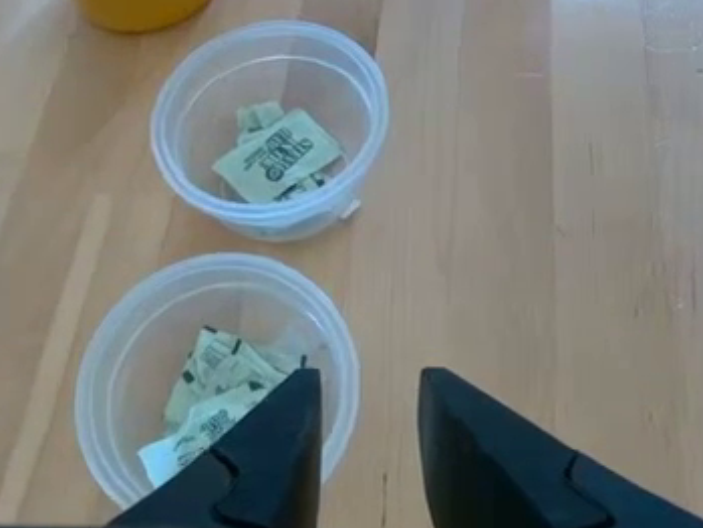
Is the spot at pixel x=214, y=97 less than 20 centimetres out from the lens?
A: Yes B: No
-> B
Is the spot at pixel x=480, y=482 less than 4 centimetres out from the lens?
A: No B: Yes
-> A
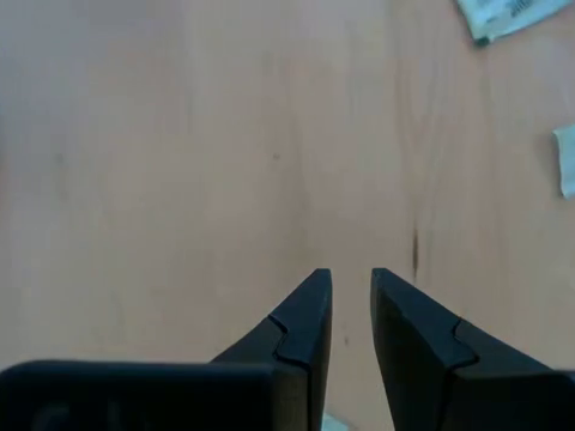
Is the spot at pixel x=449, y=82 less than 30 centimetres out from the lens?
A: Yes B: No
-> A
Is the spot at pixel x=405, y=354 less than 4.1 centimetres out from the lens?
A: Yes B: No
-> B
